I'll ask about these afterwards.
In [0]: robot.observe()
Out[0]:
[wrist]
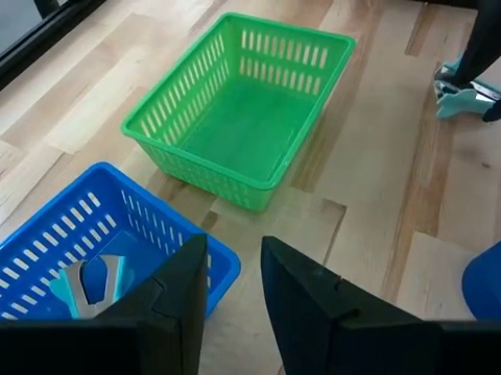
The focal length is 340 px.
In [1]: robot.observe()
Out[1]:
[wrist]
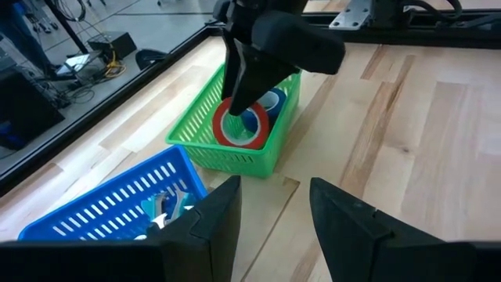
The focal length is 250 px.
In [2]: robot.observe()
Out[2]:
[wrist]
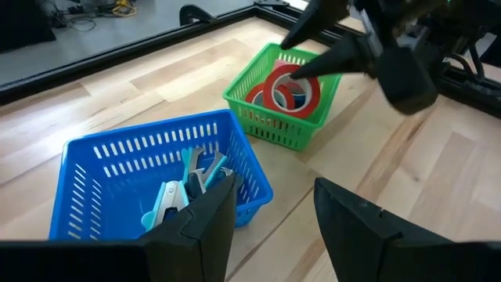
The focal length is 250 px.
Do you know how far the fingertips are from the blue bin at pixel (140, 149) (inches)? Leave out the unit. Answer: 7.2
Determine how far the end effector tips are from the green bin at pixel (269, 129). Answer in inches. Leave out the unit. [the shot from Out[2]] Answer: 7.3
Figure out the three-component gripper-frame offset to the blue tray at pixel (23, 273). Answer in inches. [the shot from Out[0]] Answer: 4.6 to the left; 2.3 down; 2.9 forward
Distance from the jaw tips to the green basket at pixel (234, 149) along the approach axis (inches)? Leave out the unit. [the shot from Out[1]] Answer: 4.9
